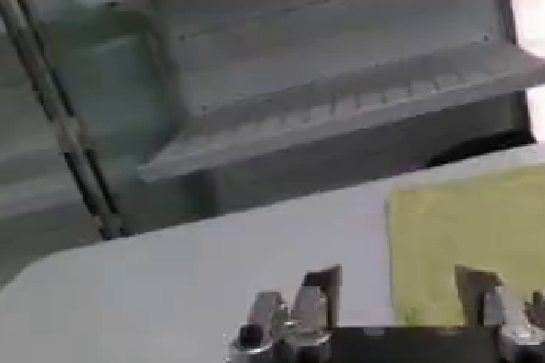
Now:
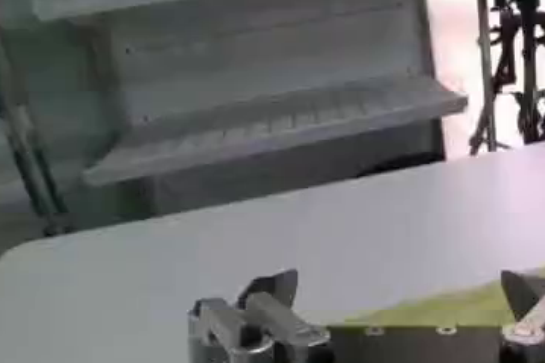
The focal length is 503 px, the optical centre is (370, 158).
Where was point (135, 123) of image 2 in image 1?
[194, 114]
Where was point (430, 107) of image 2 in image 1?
[514, 77]
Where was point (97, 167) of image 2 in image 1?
[151, 164]
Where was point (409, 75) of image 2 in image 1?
[487, 42]
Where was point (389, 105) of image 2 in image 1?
[467, 78]
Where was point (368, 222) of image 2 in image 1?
[453, 233]
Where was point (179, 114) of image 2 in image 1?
[239, 101]
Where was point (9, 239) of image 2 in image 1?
[82, 235]
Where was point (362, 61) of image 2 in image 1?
[432, 31]
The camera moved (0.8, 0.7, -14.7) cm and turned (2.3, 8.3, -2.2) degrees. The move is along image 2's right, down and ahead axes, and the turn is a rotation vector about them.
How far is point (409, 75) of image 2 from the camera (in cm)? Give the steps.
Match in image 1: (487, 42)
Lens distortion: small
Without the rotation = (487, 42) rotated by (-2.3, -8.3, 2.2) degrees = (415, 69)
Shift in x = 415 - 409 = 6 px, too small to triangulate
Depth ~ 151.6 cm
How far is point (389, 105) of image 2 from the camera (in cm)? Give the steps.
Match in image 1: (467, 78)
Lens distortion: small
Without the rotation = (467, 78) rotated by (-2.3, -8.3, 2.2) degrees = (395, 102)
Shift in x = 395 - 389 = 6 px, too small to triangulate
Depth ~ 124.2 cm
